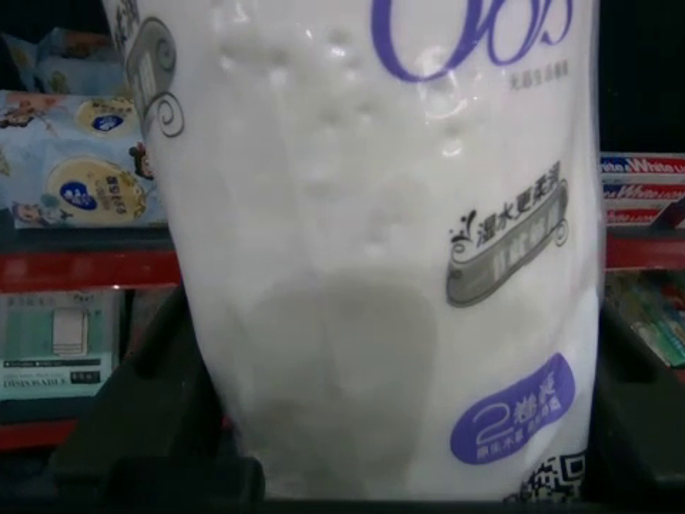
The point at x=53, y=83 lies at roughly 45.2 centimeters from the camera.
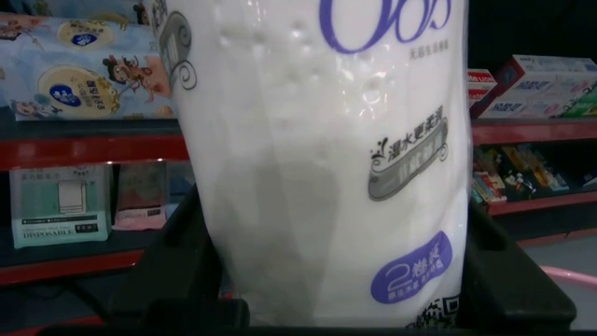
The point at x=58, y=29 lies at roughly 34.2 centimeters from the camera.
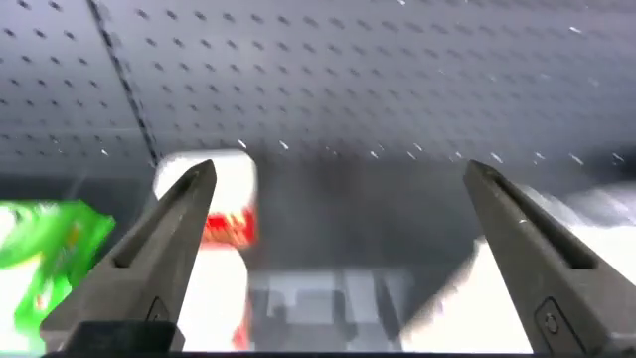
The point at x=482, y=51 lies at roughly 36.2 centimeters from the camera.
